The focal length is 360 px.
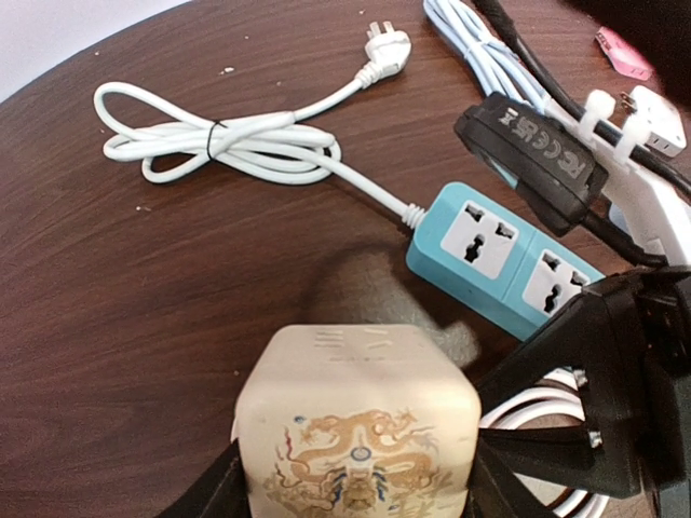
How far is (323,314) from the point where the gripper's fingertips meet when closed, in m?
0.112

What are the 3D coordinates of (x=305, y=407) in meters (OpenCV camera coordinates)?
(-0.010, 0.028, 0.071)

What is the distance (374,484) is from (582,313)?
73 millimetres

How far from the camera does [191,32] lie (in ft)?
0.966

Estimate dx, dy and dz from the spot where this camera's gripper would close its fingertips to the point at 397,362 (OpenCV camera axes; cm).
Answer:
(1.0, -3.0, -0.5)

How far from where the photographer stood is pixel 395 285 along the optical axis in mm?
204

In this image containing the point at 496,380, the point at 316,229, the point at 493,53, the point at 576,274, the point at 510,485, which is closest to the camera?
the point at 510,485

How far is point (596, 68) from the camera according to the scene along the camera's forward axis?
26.6cm

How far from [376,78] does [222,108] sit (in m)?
0.120

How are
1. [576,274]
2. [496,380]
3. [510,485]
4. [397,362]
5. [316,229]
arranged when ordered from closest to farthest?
[510,485], [397,362], [496,380], [576,274], [316,229]

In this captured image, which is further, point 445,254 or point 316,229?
point 316,229

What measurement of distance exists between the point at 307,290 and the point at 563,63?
311mm

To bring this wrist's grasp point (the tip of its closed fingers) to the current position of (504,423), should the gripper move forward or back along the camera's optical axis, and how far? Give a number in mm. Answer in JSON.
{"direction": "forward", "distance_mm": 73}

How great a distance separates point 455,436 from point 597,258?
0.643ft

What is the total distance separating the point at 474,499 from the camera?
7.8 cm

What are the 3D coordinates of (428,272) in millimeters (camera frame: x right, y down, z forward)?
(39, 1, 191)

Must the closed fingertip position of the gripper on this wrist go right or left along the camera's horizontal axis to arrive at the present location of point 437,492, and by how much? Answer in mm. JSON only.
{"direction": "right", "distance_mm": 19}

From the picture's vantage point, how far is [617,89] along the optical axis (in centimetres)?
25.8

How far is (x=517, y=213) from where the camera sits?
217mm

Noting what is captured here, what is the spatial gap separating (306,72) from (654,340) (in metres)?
0.285

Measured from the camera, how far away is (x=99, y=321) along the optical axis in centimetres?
20.2

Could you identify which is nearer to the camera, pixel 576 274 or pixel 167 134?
pixel 576 274

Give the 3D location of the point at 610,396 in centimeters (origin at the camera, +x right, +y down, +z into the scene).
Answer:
(7.4, 3.6, 8.3)

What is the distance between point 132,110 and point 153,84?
3.3 centimetres

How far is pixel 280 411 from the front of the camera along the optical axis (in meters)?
0.071

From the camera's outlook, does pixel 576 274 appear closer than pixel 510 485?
No

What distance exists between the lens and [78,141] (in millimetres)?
255
